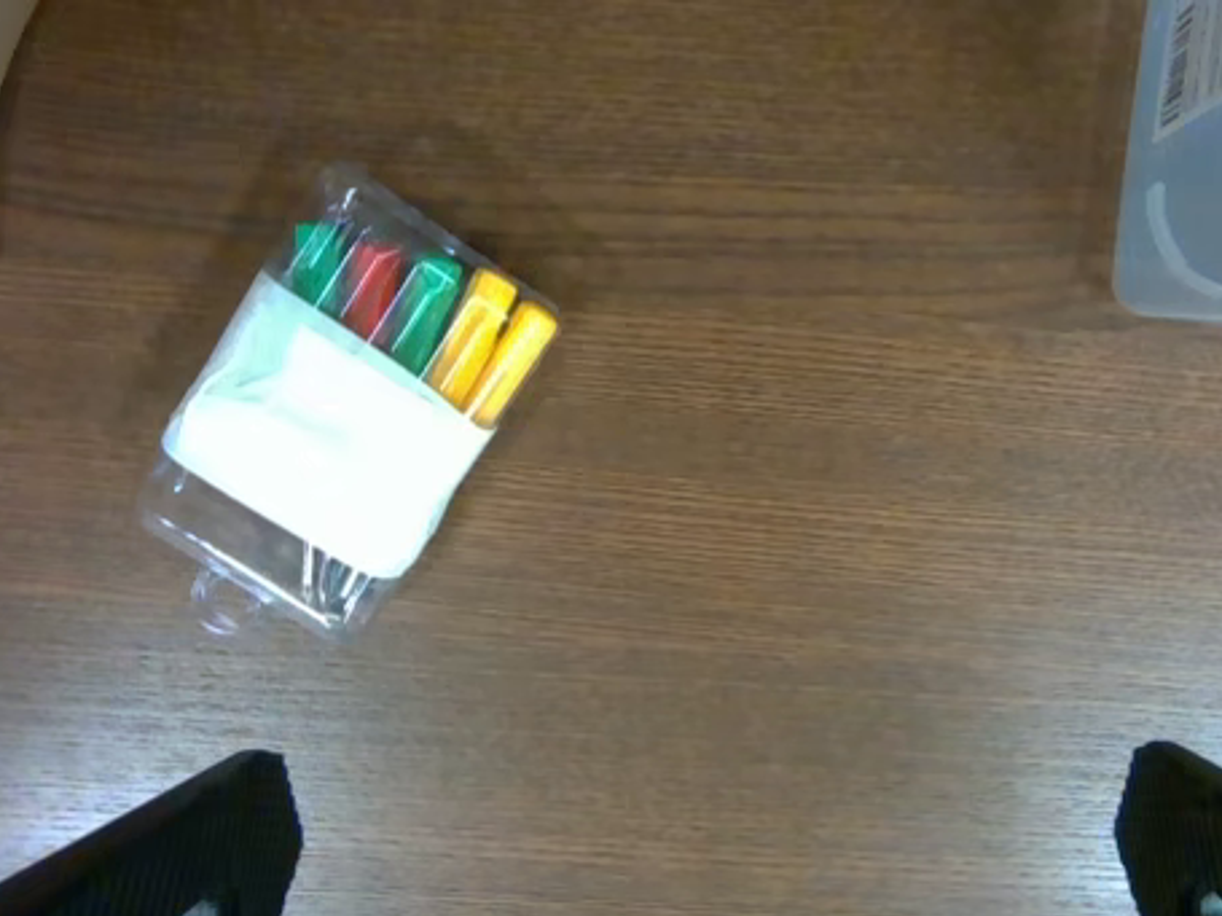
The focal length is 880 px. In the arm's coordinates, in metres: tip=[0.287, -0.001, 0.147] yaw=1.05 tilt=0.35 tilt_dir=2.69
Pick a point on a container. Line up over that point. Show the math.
Container: pixel (1220, 202)
Going straight down, the gripper lands at: (723, 544)
Error right in the image: about 0.102 m
Error up in the image: about 0.084 m
Image right, in the arm's axes = (cos(yaw), sin(yaw)) = (cos(1.05), sin(1.05)) = (0.498, 0.867)
Image up, in the arm's axes = (-sin(yaw), cos(yaw)) = (-0.867, 0.498)
Move = error right * image right + error up * image up = 0.102 * (0.498, 0.867) + 0.084 * (-0.867, 0.498) = (-0.022, 0.130) m
Target = tip + move = (0.287, -0.001) + (-0.022, 0.130) = (0.265, 0.129) m
Distance to move = sqrt((-0.022)^2 + 0.130^2) = 0.132 m
Lined up to begin with (within 0.02 m)? 0.132 >= 0.02, so no
